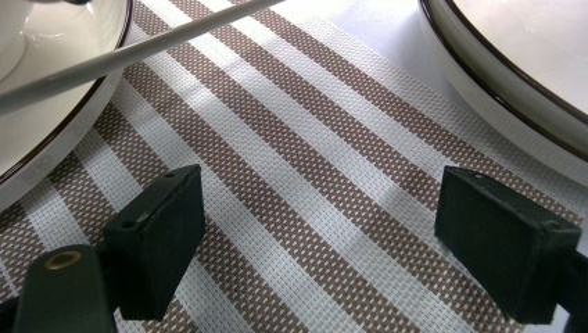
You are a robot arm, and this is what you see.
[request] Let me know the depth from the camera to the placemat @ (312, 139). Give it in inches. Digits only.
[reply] 4.6
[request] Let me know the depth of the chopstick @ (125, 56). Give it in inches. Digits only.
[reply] 3.5
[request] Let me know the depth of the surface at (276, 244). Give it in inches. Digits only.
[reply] 3.9
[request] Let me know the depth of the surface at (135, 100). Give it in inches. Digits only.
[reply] 5.0
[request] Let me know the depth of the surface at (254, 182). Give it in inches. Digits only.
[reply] 4.3
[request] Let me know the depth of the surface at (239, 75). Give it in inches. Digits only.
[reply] 5.3
